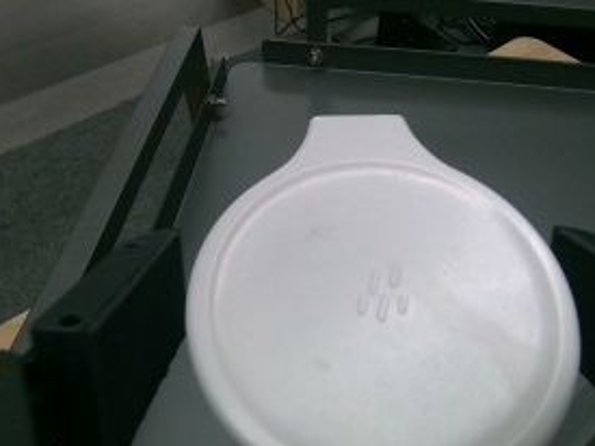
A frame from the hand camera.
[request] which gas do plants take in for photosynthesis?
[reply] Carbon dioxide
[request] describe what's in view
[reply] A round white object with a tab and a few small raised marks sits between dark gripper fingers, above a dark grey surface with a metal frame around it and carpet off to the left.
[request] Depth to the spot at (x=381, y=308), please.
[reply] 76 millimetres
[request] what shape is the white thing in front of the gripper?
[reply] It's round, with a short flared tab sticking out on one side.
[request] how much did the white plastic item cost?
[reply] I can't tell its price from the photo.
